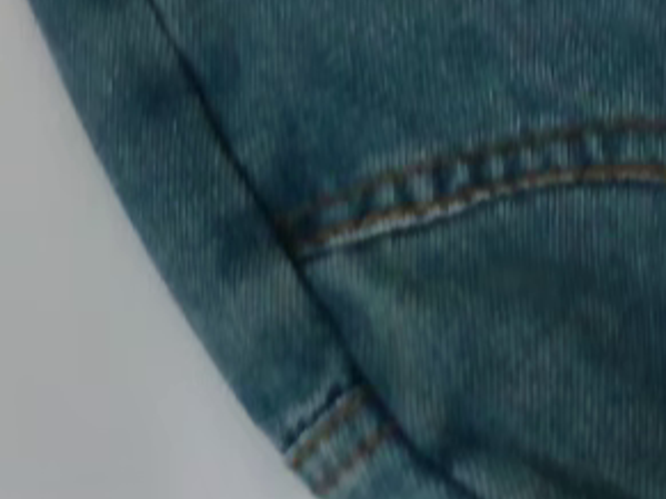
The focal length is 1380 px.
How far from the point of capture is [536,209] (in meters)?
0.217

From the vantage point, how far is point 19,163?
0.767 feet

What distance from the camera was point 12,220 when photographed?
0.762 ft

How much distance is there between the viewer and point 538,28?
0.720 feet

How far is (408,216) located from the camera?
0.220 metres

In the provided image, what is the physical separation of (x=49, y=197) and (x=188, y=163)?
25 millimetres

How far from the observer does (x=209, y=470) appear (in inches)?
8.64

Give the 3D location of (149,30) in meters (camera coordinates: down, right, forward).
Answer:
(-0.036, -0.030, 0.231)

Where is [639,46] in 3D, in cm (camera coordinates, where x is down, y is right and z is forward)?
(-3.2, 4.8, 21.7)

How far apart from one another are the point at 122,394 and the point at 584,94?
0.288ft

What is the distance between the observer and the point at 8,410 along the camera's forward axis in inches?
8.91

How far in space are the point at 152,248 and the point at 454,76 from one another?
56 mm

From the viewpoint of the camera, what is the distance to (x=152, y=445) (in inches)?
8.73

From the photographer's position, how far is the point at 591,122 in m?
0.217

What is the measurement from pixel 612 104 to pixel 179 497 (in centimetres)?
9.2

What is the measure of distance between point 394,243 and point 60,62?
0.213 ft

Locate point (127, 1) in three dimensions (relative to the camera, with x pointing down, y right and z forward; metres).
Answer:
(-0.041, -0.034, 0.233)

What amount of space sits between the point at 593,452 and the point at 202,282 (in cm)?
6.7
